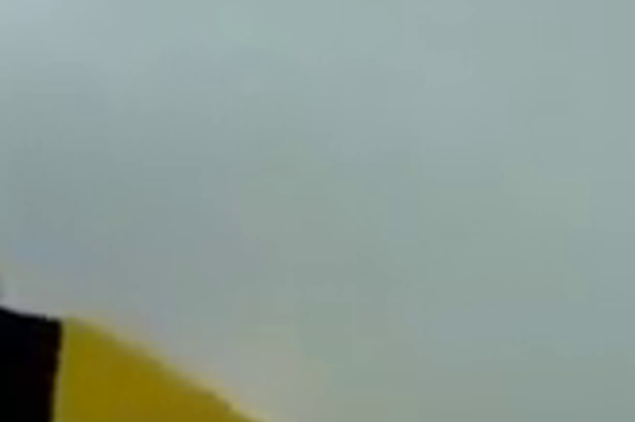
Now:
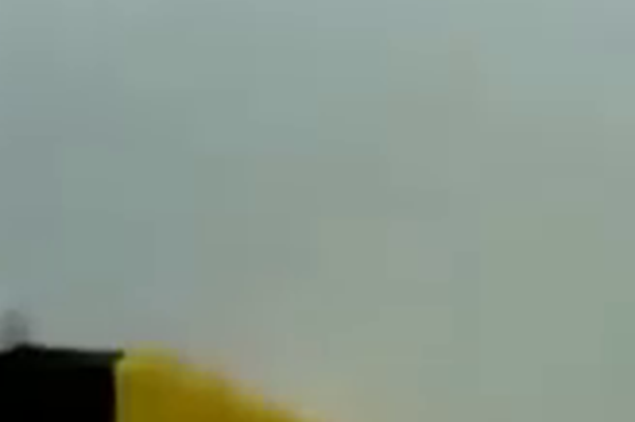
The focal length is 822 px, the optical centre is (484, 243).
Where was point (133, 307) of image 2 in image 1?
[89, 304]
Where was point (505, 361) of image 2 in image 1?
[403, 343]
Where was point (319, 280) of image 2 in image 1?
[251, 276]
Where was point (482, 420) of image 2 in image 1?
[380, 395]
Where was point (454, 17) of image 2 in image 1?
[385, 56]
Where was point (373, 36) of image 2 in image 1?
[317, 73]
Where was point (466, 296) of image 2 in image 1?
[374, 286]
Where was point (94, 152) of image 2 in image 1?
[72, 172]
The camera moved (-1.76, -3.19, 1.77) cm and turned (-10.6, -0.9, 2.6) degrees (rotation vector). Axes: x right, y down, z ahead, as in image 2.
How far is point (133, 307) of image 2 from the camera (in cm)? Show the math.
In image 1: (89, 304)
Lens distortion: too large to triangulate
Depth ≈ 18.5 cm
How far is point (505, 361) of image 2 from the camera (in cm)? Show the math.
In image 1: (403, 343)
Lens distortion: small
With the camera's turn undone = (403, 343) rotated by (10.6, 0.9, -2.6) degrees = (418, 194)
Disparity in y = 194 − 361 = -167 px
Pixels from centre = 194 − 243 = -49 px
Depth = (focal length × move down − pixels from centre × move ahead) / disparity = (822 × (-3.19) − (-49) × 1.77) / (-167) = (-2622.18 − (-86.73)) / (-167) = -2535.45 / (-167) = 15.2 cm
